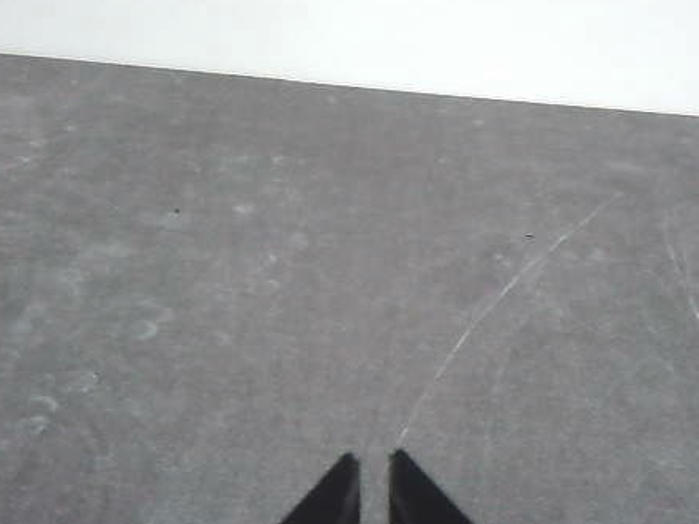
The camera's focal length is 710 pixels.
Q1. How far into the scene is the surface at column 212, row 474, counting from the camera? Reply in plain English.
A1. That's 27.1 centimeters.

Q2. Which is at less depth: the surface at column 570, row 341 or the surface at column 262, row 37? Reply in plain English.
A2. the surface at column 570, row 341

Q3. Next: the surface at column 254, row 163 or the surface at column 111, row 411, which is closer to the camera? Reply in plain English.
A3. Going with the surface at column 111, row 411.

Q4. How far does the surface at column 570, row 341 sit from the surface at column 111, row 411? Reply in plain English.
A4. Somewhere around 22.8 centimeters.

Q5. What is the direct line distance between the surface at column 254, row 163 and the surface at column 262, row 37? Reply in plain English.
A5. About 21.1 centimeters, straight-line.

